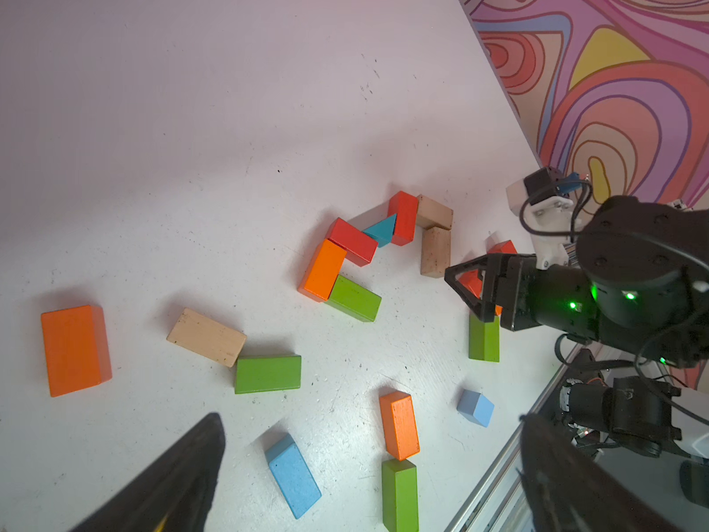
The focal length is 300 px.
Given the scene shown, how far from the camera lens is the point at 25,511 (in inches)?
9.27

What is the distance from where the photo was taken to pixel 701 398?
0.34 meters

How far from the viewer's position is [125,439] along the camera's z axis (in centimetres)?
26.3

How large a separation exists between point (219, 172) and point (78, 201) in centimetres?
12.1

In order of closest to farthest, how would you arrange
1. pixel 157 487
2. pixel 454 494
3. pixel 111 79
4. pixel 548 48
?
pixel 157 487 → pixel 111 79 → pixel 454 494 → pixel 548 48

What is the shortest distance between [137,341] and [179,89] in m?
0.25

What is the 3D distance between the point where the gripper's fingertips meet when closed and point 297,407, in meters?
0.25

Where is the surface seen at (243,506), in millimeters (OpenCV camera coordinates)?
(-104, 211, 288)

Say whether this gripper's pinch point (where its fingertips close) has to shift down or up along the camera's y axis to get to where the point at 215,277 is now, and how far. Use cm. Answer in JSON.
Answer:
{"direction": "up", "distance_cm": 3.8}

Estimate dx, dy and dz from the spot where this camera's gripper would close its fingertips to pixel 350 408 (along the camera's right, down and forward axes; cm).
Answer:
(-0.8, 10.2, 24.6)

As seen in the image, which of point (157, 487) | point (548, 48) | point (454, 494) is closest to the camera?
point (157, 487)

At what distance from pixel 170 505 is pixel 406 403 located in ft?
0.98

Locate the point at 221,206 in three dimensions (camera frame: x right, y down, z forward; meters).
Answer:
(-0.141, -0.059, 0.324)

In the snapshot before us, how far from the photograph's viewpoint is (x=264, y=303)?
1.065 feet

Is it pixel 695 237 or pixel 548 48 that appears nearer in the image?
pixel 695 237

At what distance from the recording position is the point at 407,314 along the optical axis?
39.1cm

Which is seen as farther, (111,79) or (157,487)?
(111,79)

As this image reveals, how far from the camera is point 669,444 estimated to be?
0.35m

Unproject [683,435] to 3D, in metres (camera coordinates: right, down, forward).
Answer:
(0.388, 0.187, 0.335)

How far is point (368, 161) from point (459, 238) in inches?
6.89

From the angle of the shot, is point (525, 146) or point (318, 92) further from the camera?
point (525, 146)

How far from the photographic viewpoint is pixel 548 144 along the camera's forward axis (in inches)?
23.80

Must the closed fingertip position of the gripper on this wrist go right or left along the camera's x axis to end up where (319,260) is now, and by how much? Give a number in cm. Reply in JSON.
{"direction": "left", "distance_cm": 4.1}

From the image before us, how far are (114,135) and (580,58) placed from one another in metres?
0.70

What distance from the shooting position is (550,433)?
7.9 cm

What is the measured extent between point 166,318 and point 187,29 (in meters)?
0.30

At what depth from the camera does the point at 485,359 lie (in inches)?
15.61
